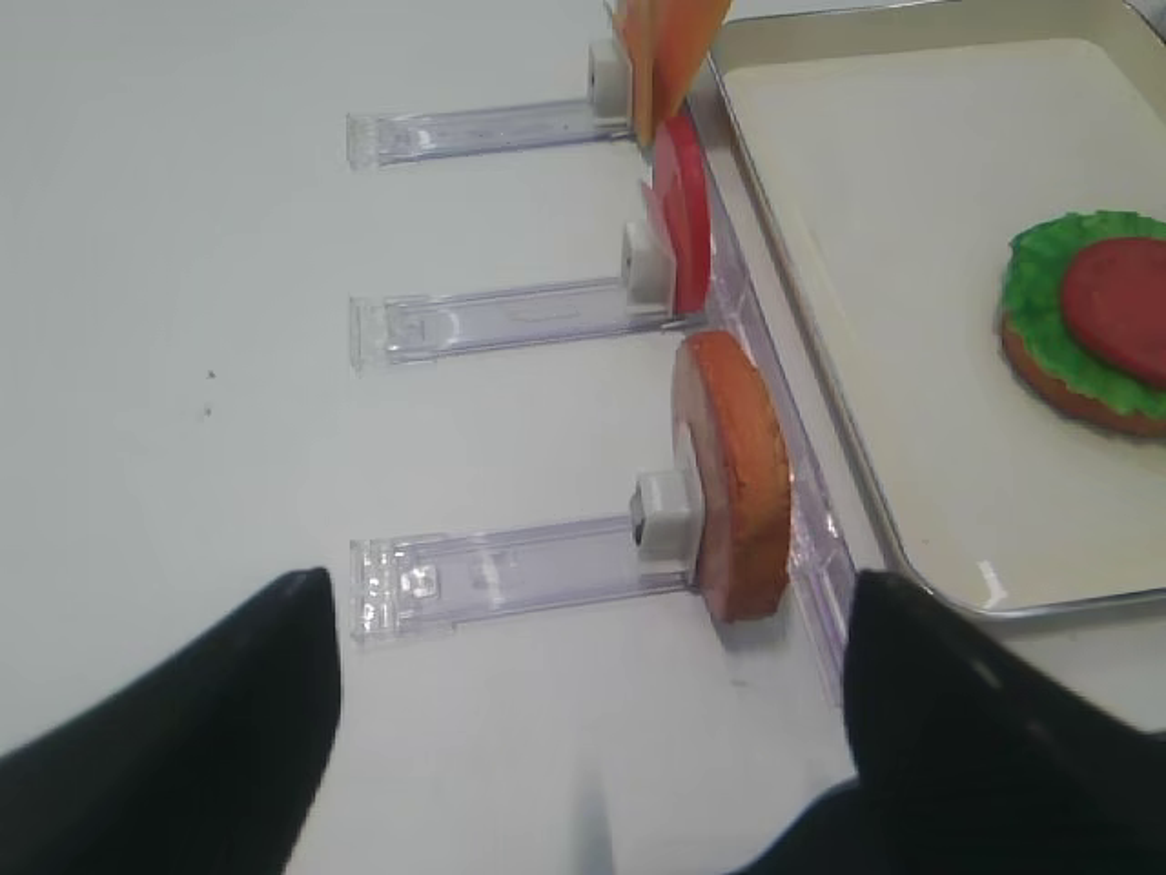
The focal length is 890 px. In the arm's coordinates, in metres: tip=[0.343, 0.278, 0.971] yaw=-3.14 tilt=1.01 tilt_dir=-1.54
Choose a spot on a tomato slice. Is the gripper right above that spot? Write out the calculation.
Tomato slice: at (1115, 281)
Where the gripper would land: (618, 849)
Gap right in the picture: about 0.186 m
Gap up in the picture: about 0.175 m
Picture right, in the arm's axes = (cos(yaw), sin(yaw)) = (cos(-3.14), sin(-3.14)) = (-1.000, -0.002)
Picture up, in the arm's axes = (-sin(yaw), cos(yaw)) = (0.002, -1.000)
Move = gap right * picture right + gap up * picture up = 0.186 * (-1.000, -0.002) + 0.175 * (0.002, -1.000) = (-0.186, -0.175) m
Goal = tip + move = (0.343, 0.278) + (-0.186, -0.175) = (0.157, 0.103) m
Distance to move = sqrt((-0.186)^2 + (-0.175)^2) = 0.255 m
Lined up (within 0.02 m)? 0.255 >= 0.02, so no
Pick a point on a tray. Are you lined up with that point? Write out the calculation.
Tray: at (908, 135)
Where the gripper would land: (618, 849)
Gap right in the picture: about 0.143 m
Gap up in the picture: about 0.290 m
Picture right, in the arm's axes = (cos(yaw), sin(yaw)) = (cos(-3.14), sin(-3.14)) = (-1.000, -0.002)
Picture up, in the arm's axes = (-sin(yaw), cos(yaw)) = (0.002, -1.000)
Move = gap right * picture right + gap up * picture up = 0.143 * (-1.000, -0.002) + 0.290 * (0.002, -1.000) = (-0.142, -0.290) m
Goal = tip + move = (0.343, 0.278) + (-0.142, -0.290) = (0.201, -0.012) m
Distance to move = sqrt((-0.142)^2 + (-0.290)^2) = 0.323 m
Lined up (within 0.02 m)? 0.323 >= 0.02, so no
